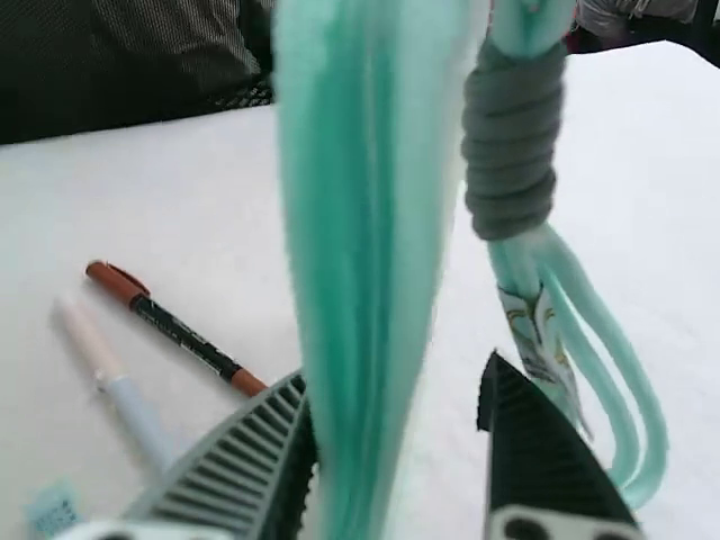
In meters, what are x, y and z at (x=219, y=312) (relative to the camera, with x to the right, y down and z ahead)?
(-0.087, 0.024, 0.314)

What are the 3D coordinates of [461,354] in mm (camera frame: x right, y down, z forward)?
(58, 47, 291)

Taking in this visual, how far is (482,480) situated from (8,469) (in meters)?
0.23

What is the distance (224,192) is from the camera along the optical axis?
39.4cm

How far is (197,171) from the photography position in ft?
1.36

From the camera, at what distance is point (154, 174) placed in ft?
1.35

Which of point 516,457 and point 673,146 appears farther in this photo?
point 673,146

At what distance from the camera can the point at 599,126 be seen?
0.44m

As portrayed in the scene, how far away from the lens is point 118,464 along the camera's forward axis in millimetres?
252

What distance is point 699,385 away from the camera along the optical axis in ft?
0.90

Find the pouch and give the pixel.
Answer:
[360,225]

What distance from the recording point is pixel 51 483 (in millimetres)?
246

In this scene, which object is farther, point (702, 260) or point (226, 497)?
point (702, 260)

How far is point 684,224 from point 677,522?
0.697 feet

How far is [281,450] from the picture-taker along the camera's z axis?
96 mm

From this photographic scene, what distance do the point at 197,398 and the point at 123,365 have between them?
51 millimetres

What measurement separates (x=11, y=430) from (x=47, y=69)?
1.145 feet

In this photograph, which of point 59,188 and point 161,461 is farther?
point 59,188
